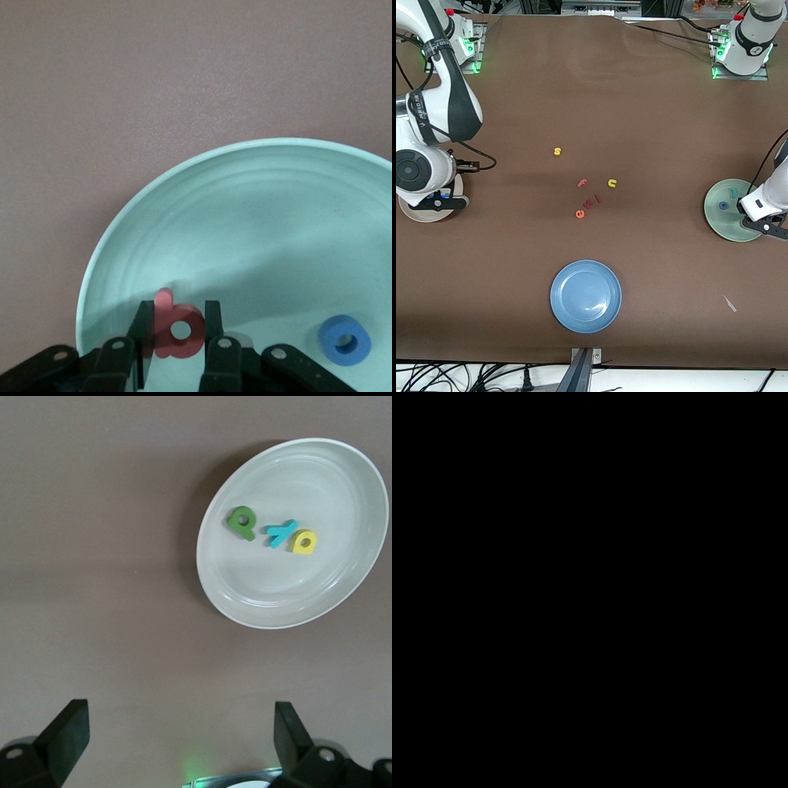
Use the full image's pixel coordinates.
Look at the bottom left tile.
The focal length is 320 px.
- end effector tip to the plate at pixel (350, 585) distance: 26.6 centimetres.
